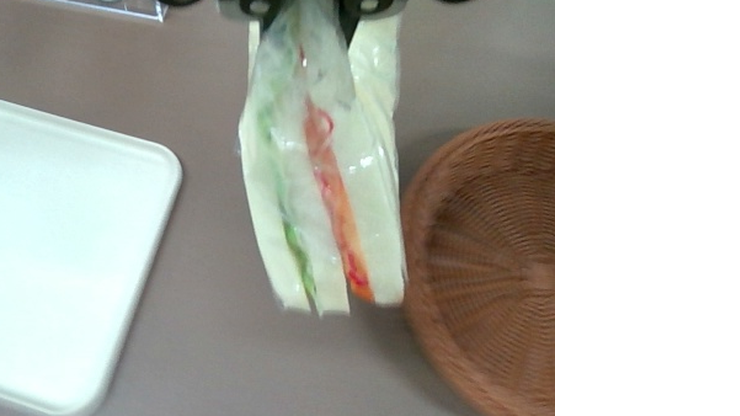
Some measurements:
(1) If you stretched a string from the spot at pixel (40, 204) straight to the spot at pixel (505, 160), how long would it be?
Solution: Around 461 mm.
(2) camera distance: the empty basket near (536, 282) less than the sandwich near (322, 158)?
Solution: No.
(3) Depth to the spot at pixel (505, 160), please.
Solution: Around 490 mm.
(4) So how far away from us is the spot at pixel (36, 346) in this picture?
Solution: Around 410 mm.
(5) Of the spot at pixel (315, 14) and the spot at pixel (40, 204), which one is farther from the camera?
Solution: The spot at pixel (40, 204).
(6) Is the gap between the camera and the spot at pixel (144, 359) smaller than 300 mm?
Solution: No.
